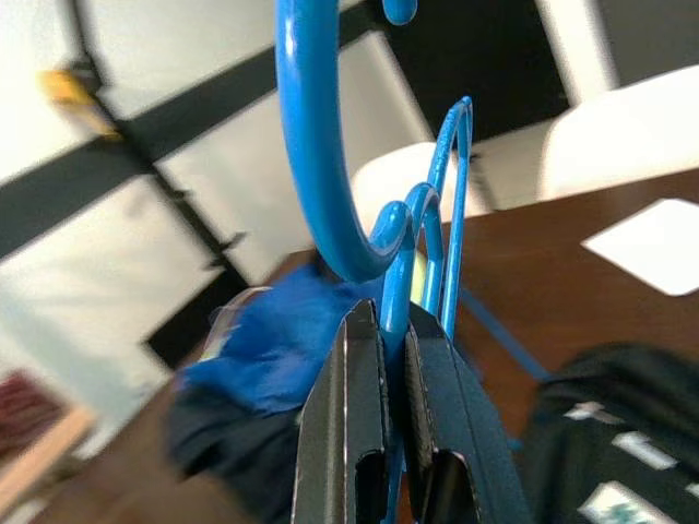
Where along the depth axis is point (600, 449), counting from the camera? In cm, please.
=> About 28.3cm.
Estimate the distance from the camera to point (310, 166). In cm, please.
=> About 5.6cm.
Please report how much more distance separates the camera from point (613, 480) than from point (374, 493). In cm, please.
=> About 19.7cm.
So how far away from us is point (438, 340) in this picture? In cm, please.
=> About 8.6cm.
how far away is point (310, 471) from the camera in this shot
In cm, please.
=> About 6.6cm.
